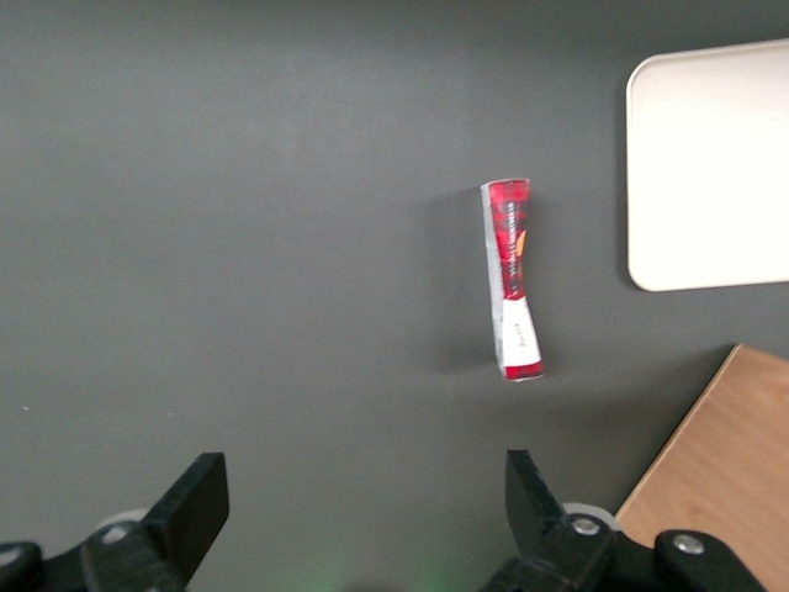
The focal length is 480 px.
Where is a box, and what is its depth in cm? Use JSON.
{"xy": [512, 279], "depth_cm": 48.5}
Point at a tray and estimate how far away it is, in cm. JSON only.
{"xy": [709, 162], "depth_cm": 55.5}
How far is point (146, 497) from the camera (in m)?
0.681
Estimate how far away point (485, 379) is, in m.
0.619
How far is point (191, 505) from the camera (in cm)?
12.3
